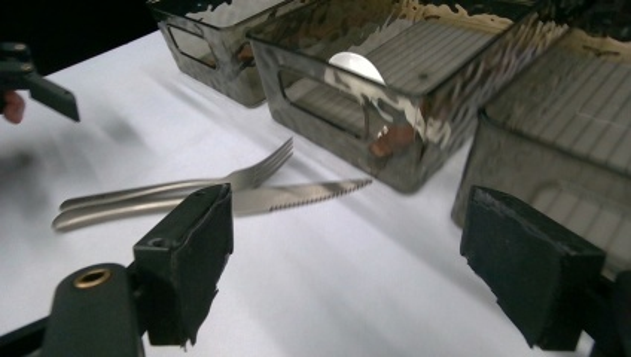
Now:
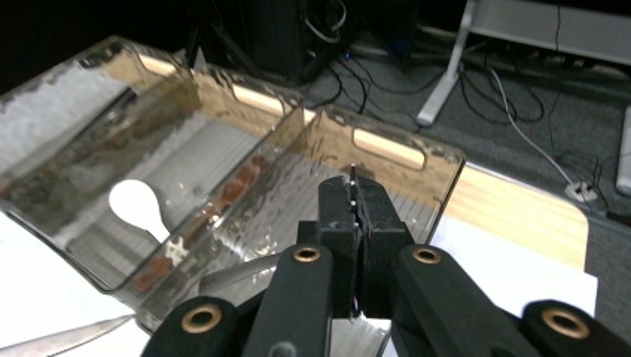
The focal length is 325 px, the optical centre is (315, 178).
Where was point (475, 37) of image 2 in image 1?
out of view
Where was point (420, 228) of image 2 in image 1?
out of view
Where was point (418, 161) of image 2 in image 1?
out of view
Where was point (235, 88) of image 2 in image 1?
out of view
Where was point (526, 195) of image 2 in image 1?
out of view
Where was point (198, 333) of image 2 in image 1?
on the gripper
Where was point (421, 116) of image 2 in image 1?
hidden
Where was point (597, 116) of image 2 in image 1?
out of view
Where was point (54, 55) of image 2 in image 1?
hidden
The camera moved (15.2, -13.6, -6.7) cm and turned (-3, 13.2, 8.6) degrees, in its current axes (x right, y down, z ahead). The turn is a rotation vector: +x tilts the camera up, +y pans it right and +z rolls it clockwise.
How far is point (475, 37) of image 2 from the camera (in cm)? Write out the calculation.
Match in image 1: out of view, so can't triangulate
Depth by eye: about 162.7 cm
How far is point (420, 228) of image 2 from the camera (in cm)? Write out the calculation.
Match in image 1: out of view, so can't triangulate
Depth by eye: about 33.2 cm
